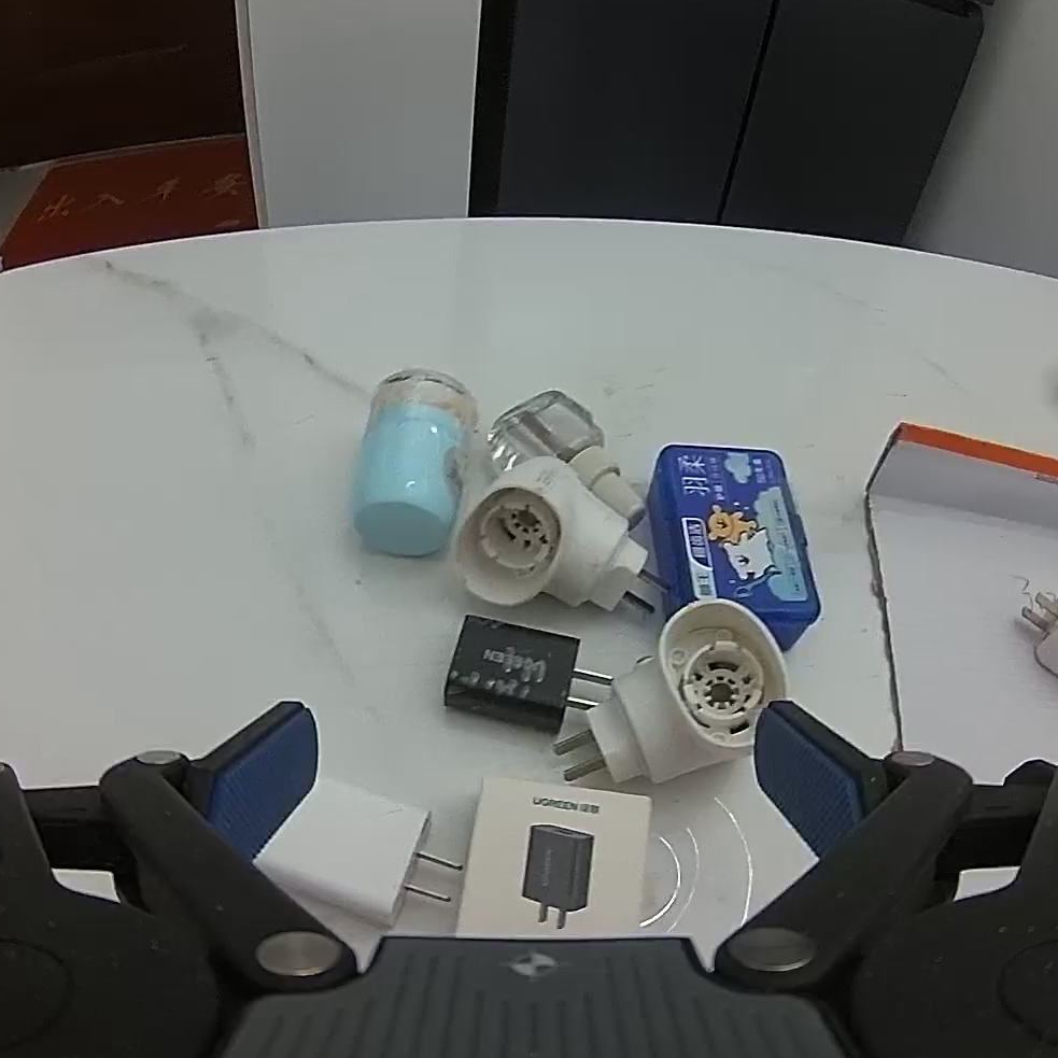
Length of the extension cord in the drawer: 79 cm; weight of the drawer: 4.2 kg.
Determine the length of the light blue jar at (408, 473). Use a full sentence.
At full length, the light blue jar at (408, 473) measures close to 3.1 inches.

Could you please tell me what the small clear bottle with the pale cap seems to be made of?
It seems to be made of clear glass or hard transparent plastic.

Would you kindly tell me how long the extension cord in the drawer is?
It is 79 cm long.

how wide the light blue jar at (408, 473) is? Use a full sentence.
The estimated width of the light blue jar at (408, 473) is 1.7 inches.

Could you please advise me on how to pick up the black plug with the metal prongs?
Grip it gently by the sides of its black body, keeping clear of the metal prongs so they don't bend.

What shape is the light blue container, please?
It is roughly cylindrical, with rounded edges.

